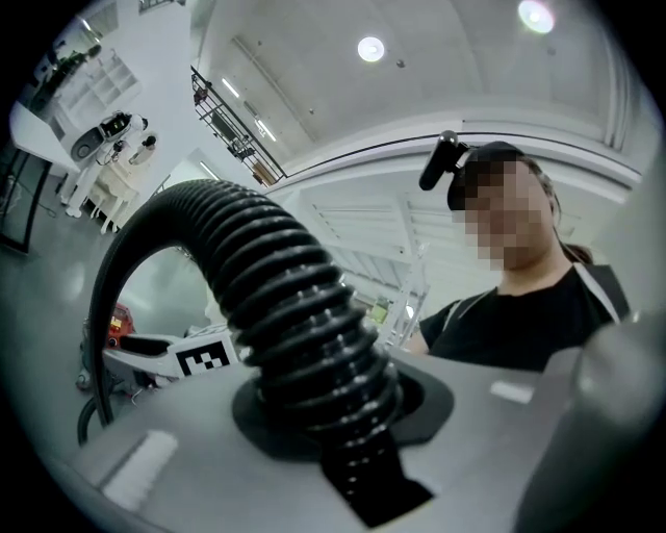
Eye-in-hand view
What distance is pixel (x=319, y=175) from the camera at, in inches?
Roughly 90.2 inches
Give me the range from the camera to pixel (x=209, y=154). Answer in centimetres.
Roughly 317.0 centimetres
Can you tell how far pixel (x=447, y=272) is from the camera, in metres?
Roughly 2.442 metres
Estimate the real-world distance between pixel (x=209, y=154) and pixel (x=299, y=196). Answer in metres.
Roughly 3.681 metres
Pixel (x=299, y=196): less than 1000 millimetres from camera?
No
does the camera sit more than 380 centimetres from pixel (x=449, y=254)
No
